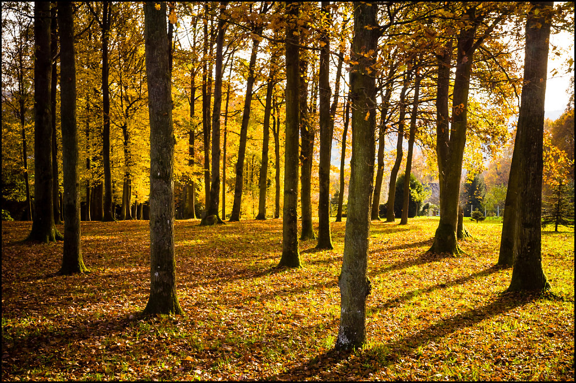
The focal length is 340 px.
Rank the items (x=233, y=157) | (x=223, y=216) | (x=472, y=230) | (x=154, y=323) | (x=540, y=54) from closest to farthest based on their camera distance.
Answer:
1. (x=154, y=323)
2. (x=540, y=54)
3. (x=472, y=230)
4. (x=223, y=216)
5. (x=233, y=157)

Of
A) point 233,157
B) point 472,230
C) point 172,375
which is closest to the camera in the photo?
point 172,375

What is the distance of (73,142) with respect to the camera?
792cm

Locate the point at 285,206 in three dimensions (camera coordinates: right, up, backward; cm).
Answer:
(-7, -42, -970)

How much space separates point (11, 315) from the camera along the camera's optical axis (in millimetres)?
5680

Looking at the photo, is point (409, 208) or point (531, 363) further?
point (409, 208)

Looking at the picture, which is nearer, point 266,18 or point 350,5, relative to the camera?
point 266,18

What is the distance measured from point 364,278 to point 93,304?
5.13 meters

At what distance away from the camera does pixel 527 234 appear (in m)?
7.51

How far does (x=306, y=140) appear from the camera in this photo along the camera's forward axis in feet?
69.7

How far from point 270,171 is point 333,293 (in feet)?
85.3

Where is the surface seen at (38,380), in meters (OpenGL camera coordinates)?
(-2.96, -2.24, -4.02)

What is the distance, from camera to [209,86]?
2148 centimetres

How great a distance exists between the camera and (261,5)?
35.3 ft

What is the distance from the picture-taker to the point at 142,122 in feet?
69.2

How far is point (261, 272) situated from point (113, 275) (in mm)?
3746

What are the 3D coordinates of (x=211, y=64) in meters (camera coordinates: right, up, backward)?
(-4.35, 7.18, -19.22)

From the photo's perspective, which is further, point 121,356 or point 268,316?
point 268,316

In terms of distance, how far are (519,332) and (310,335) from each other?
11.8ft

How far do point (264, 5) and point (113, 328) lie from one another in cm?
1159

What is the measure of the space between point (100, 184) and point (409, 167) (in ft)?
61.0

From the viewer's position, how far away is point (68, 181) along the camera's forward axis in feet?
25.8

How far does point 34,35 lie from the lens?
1204cm
